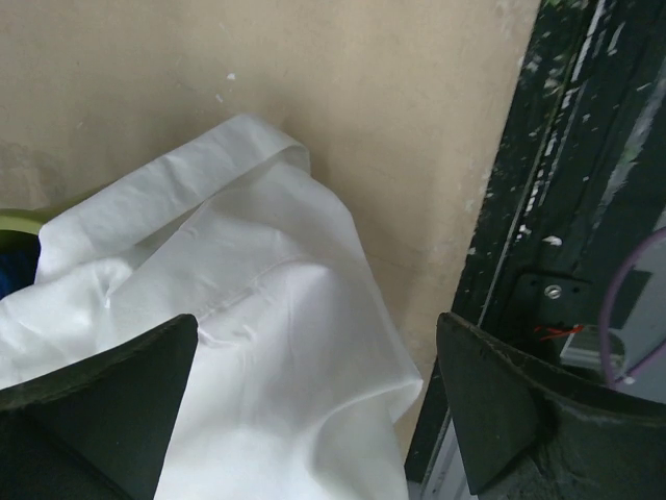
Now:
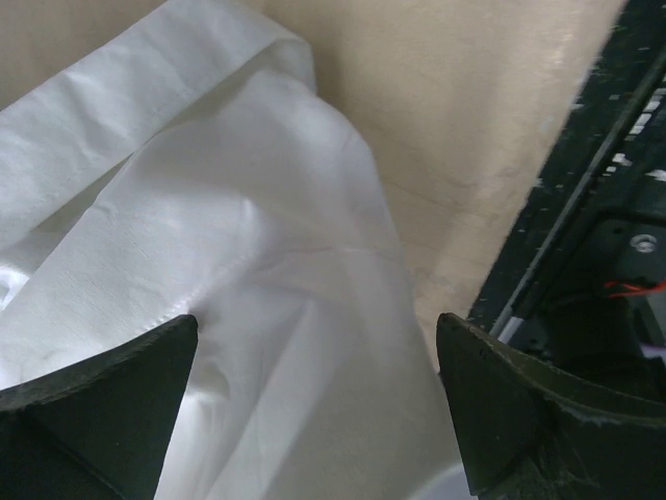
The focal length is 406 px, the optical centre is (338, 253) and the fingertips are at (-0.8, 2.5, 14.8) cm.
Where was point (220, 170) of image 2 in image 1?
[255, 214]
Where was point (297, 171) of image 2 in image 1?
[303, 220]
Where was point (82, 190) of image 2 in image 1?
[168, 222]
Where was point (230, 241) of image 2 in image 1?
[264, 251]
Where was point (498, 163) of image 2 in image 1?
[441, 233]
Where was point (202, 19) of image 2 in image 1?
[247, 130]
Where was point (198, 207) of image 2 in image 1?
[246, 234]
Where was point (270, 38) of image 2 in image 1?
[286, 144]
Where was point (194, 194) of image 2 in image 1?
[242, 224]
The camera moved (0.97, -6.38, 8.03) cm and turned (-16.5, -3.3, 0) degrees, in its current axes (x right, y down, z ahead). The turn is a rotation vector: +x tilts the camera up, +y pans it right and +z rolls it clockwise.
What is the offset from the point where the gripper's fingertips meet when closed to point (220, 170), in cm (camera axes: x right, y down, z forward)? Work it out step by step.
Same point in image 1: (255, 214)
Lens distortion: small
Without the rotation = (255, 214) rotated by (16.5, 3.3, 0) degrees = (274, 90)
Shift in y = 90 - 170 = -80 px
Pixels from centre = 90 - 253 = -163 px
Depth = (focal length * move down - pixels from centre * move ahead) / shift = (406 * (-6.38) - (-163) * 8.03) / (-80) = (-2590.28 - (-1308.89)) / (-80) = -1281.39 / (-80) = 16.0 cm
Right of the camera = (x - centre x) * depth / focal length = (220 - 338) * 16.0 / 406 = -4.7 cm
Down from the camera = (y - centre y) * depth / focal length = (170 - 253) * 16.0 / 406 = -3.3 cm
Offset = (right, down, depth) - fingertips = (-4.7, -3.3, 16.0) - (-0.8, 2.5, 14.8) = (-3.9, -5.8, 1.2) cm
Between the fingers? no
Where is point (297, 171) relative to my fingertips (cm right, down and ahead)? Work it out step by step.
Same point in image 1: (303, 220)
Lens distortion: small
Without the rotation = (303, 220) rotated by (16.5, 3.3, 0) degrees = (325, 96)
Shift in y = 96 - 171 = -75 px
Pixels from centre = 96 - 253 = -157 px
Depth = (focal length * move down - pixels from centre * move ahead) / shift = (406 * (-6.38) - (-157) * 8.03) / (-75) = (-2590.28 - (-1260.71)) / (-75) = -1329.57 / (-75) = 17.7 cm
Right of the camera = (x - centre x) * depth / focal length = (297 - 338) * 17.7 / 406 = -1.8 cm
Down from the camera = (y - centre y) * depth / focal length = (171 - 253) * 17.7 / 406 = -3.6 cm
Offset = (right, down, depth) - fingertips = (-1.8, -3.6, 17.7) - (-0.8, 2.5, 14.8) = (-1.0, -6.1, 2.9) cm
Between the fingers? no
